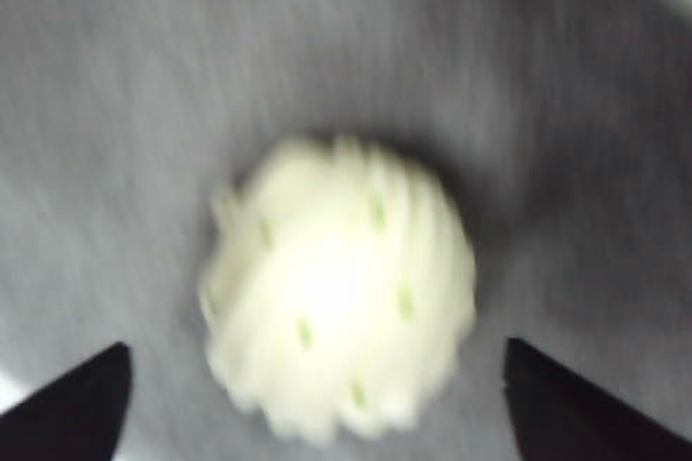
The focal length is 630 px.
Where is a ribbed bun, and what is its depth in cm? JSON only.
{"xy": [339, 286], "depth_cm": 11.5}
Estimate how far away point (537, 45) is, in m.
0.130
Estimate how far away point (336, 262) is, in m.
0.116
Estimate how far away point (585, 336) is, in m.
0.142
